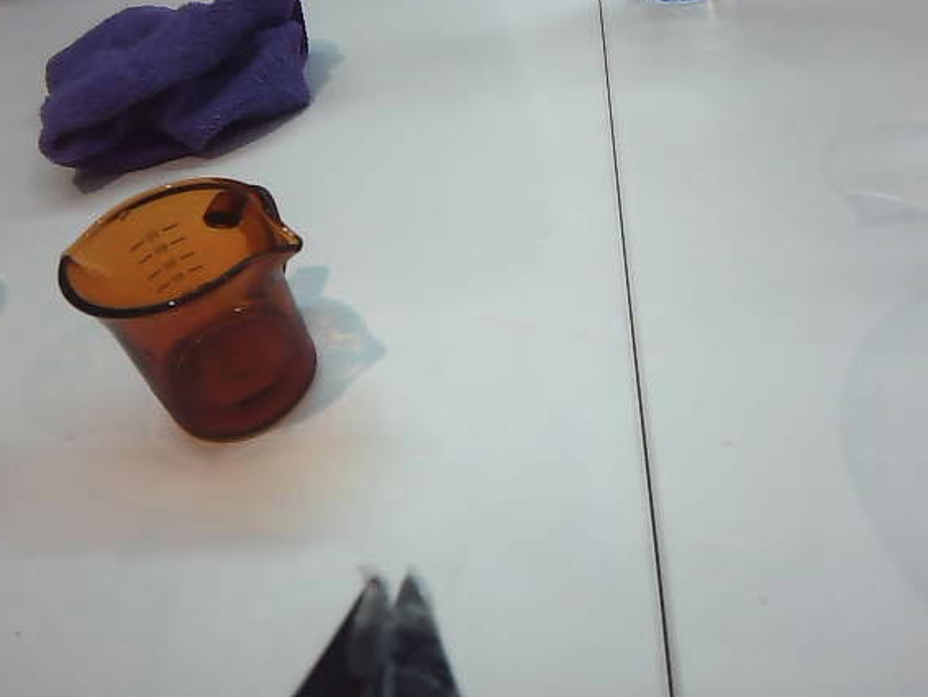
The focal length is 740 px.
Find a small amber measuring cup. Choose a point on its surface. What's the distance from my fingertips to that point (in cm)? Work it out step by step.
Where the fingertips would meet: pixel (395, 591), depth ≈ 9.6 cm
Small amber measuring cup: pixel (191, 309), depth ≈ 19.3 cm
Ahead = object depth − fingertip depth = 19.3 − 9.6 = 9.7 cm
Right of the fingertips ≈ -6.2 cm
Down from the fingertips ≈ -3.5 cm
Distance = √(ahead² + right² + down²) = √(9.7² + (-6.2)² + (-3.5)²) = 12.0 cm
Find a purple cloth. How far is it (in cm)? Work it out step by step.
Pixel: (179, 71)
Edges: (40, 134), (306, 26)
Span in pixels = √((306 − 40)² + (134 − 26)²) = 287 px
Real span ≈ 13.4 cm
Depth = focal length × real span / span in pixels = 740 × 13.4 / 287 = 34.6 cm
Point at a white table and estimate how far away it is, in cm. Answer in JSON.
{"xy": [473, 404], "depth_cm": 22.9}
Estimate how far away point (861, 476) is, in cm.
19.4
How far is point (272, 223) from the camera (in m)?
0.213
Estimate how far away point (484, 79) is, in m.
0.375
